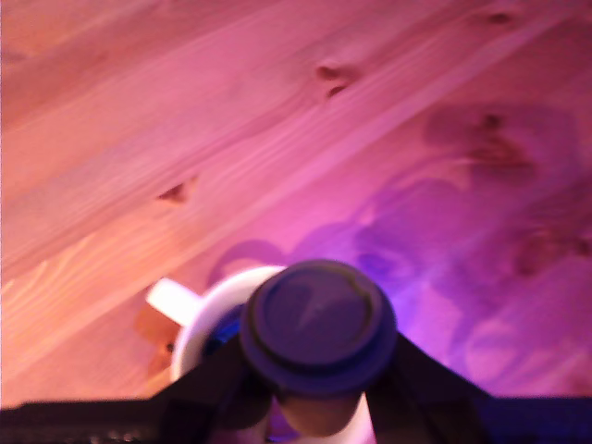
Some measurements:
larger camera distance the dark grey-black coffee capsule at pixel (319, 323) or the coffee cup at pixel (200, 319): The coffee cup
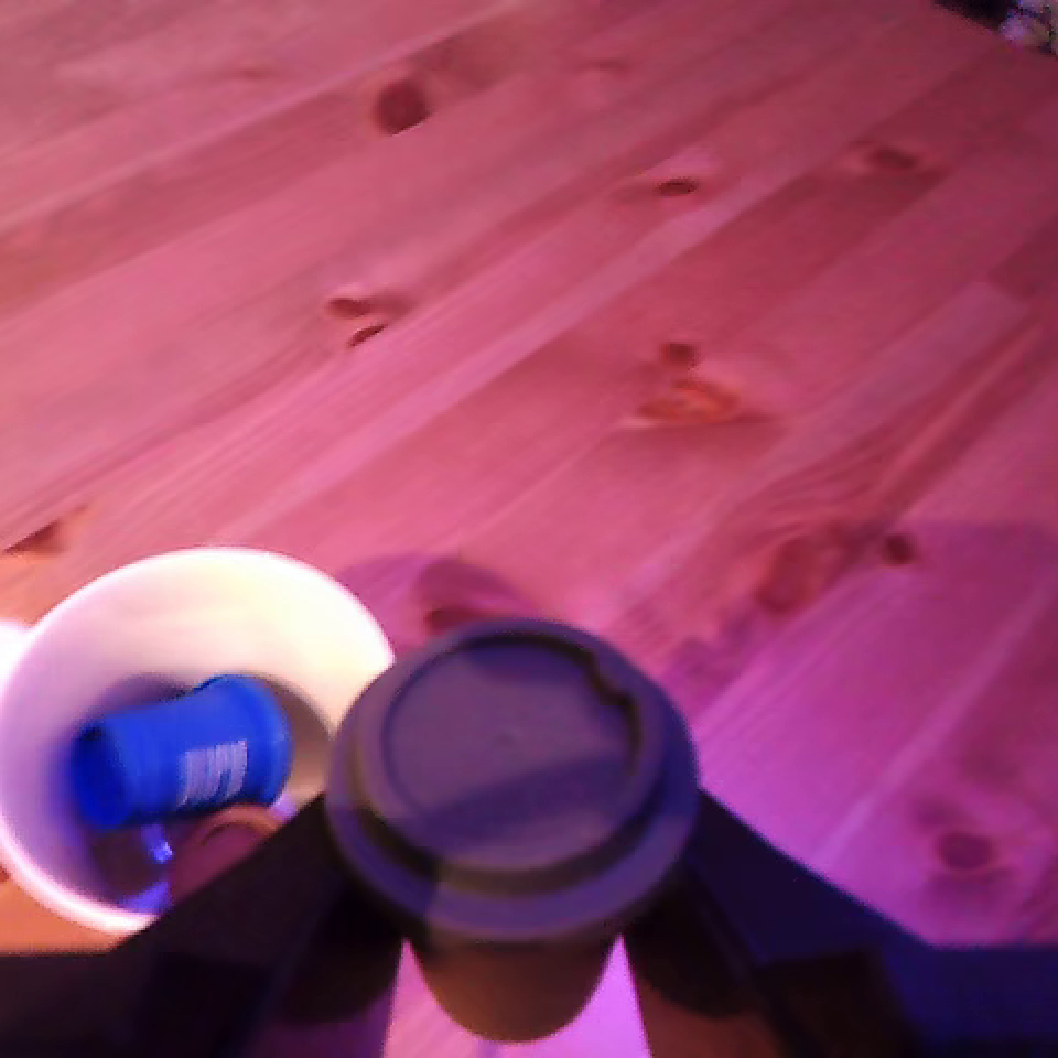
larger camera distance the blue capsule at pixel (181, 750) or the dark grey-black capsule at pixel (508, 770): The blue capsule
